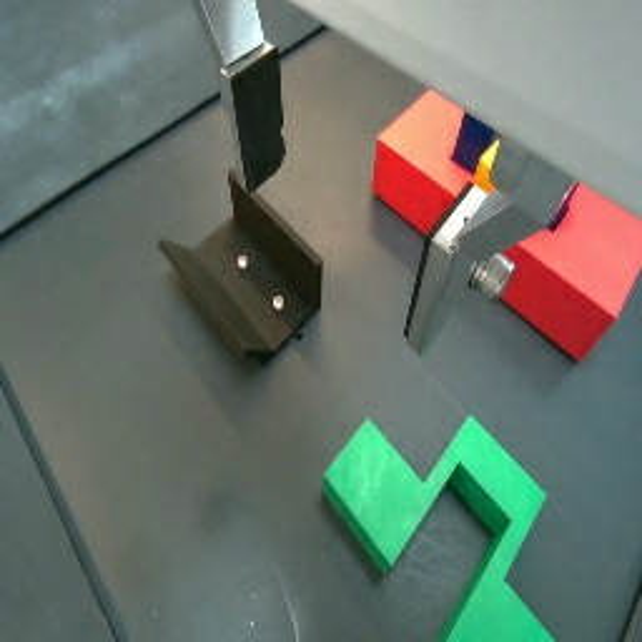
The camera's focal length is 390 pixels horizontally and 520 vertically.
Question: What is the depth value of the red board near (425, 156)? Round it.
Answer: Approximately 37 cm

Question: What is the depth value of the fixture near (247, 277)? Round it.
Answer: Approximately 36 cm

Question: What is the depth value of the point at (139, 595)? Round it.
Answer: Approximately 26 cm

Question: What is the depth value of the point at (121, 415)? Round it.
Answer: Approximately 31 cm

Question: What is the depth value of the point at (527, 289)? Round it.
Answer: Approximately 33 cm

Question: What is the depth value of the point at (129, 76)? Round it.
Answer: Approximately 44 cm

